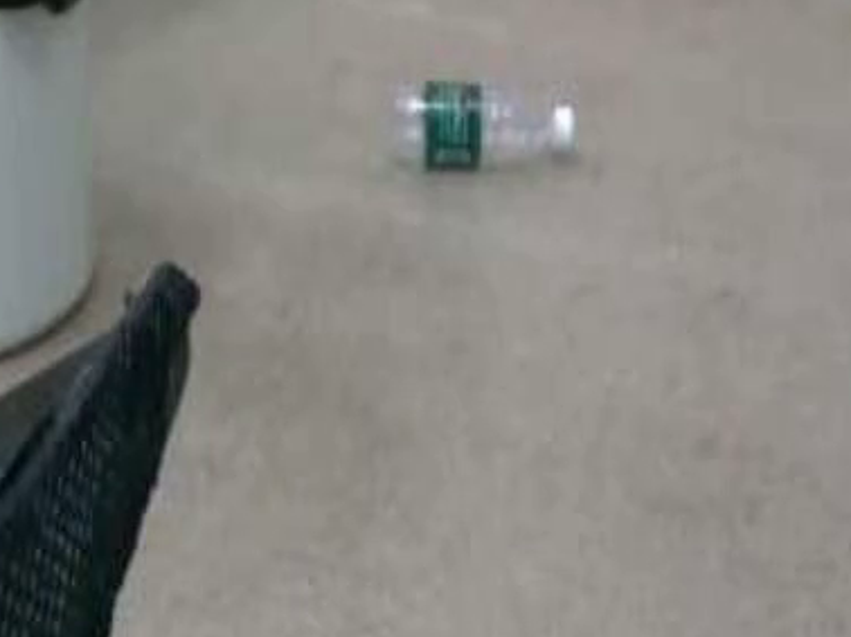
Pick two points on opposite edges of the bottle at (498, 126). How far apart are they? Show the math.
Real size ≈ 16.5 cm
Edge pixels: (397, 126), (575, 126)
Size in the image = 575 - 397 = 178 px
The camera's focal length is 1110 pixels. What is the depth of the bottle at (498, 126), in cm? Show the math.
Distance = focal length * real size / size in the image = 1110 * 16.5 / 178 = 102.9 cm
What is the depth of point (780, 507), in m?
0.70
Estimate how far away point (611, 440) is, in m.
0.74
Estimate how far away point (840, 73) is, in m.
1.30
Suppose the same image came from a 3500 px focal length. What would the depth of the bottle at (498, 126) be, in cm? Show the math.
Distance = focal length * real size / size in the image = 3500 * 16.5 / 178 = 324.4 cm
